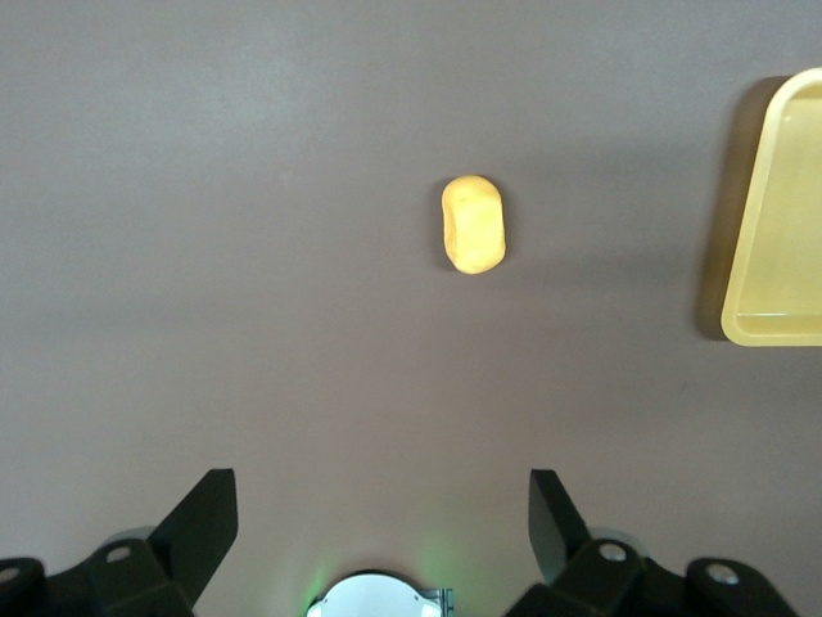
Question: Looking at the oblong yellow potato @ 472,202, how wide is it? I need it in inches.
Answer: 2.2 inches

